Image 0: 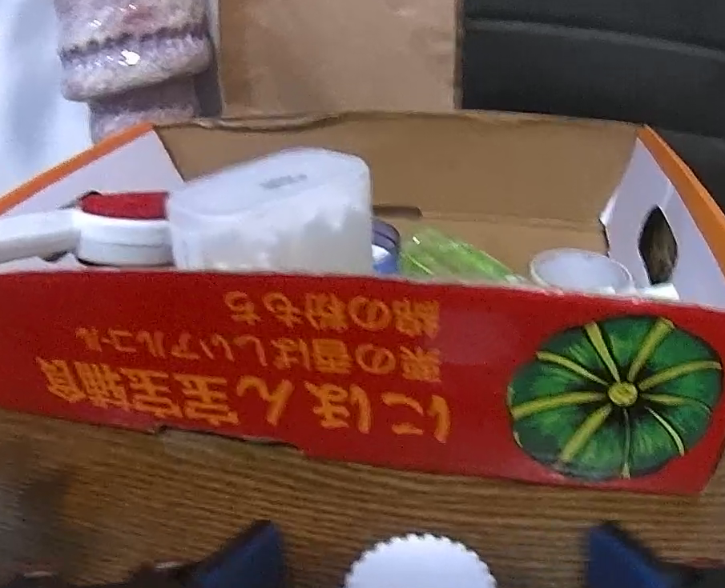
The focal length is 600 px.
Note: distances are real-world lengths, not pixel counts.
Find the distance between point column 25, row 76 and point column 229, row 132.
39.1 centimeters.
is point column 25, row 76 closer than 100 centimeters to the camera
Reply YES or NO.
YES.
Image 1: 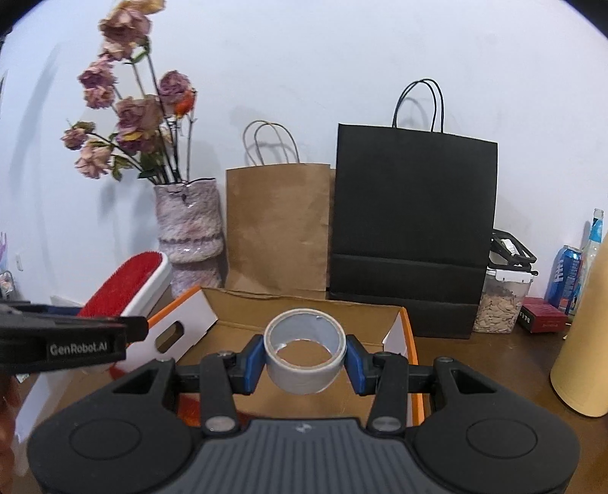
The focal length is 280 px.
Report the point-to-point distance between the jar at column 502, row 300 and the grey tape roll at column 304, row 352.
34.9 centimeters.
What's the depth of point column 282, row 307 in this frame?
43.2 centimeters.
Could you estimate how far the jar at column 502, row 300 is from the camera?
40.2 centimeters.
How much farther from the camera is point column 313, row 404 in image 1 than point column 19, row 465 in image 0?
10.9 centimeters.
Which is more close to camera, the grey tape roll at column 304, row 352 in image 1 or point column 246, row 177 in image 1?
The grey tape roll at column 304, row 352 in image 1.
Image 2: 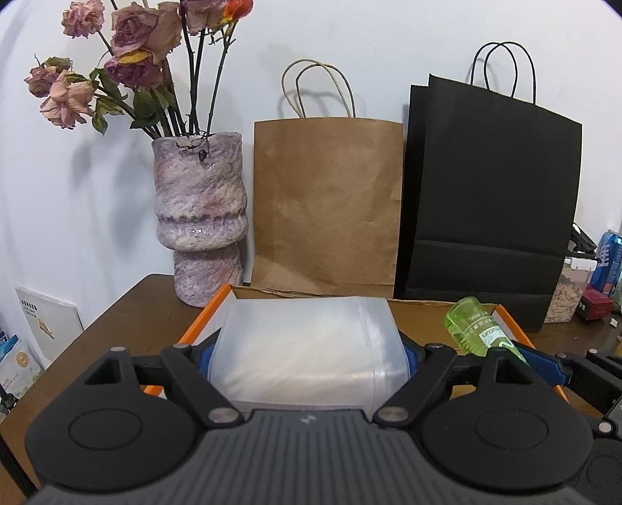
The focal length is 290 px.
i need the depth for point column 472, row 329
16.5 centimeters.
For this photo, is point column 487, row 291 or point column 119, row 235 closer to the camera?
Point column 487, row 291.
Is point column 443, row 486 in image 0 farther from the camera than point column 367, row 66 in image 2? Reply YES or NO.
NO.
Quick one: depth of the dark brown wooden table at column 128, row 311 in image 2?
37.3 centimeters.
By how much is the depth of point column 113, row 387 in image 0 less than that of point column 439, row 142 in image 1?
15.1 centimeters.
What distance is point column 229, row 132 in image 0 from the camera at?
38.7 centimeters.
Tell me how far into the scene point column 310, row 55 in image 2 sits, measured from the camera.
35.2 centimeters.
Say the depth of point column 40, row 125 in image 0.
60.5 centimeters.
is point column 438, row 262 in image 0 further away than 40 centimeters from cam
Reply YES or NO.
NO.
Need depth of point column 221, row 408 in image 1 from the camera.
6.2 centimeters.
